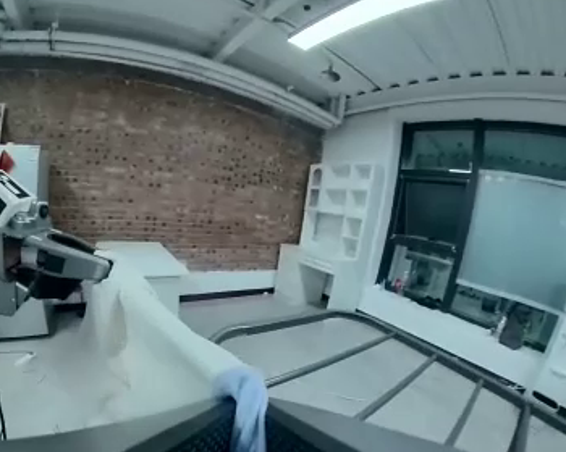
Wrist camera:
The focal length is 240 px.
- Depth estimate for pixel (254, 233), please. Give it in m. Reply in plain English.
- Looking through the camera, pixel (254, 233) is about 3.16 m away.
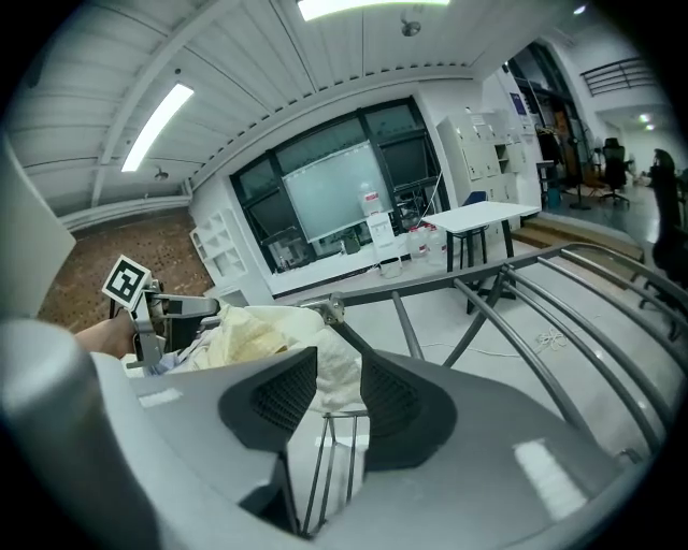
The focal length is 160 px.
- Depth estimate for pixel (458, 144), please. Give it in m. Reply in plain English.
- Looking through the camera, pixel (458, 144) is about 1.46 m away.
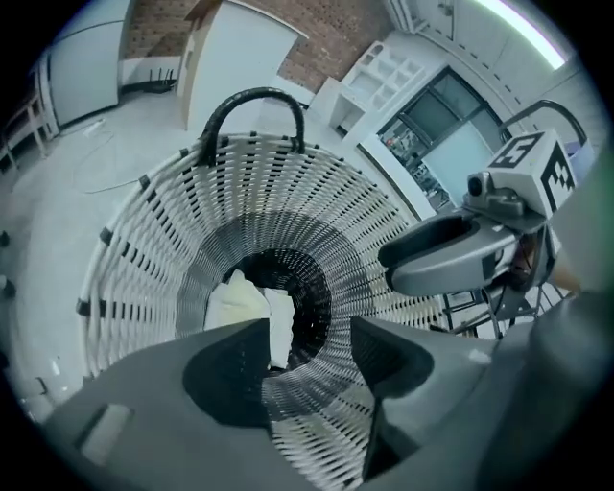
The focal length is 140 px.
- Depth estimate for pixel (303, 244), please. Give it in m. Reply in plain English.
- Looking through the camera, pixel (303, 244) is about 0.40 m away.
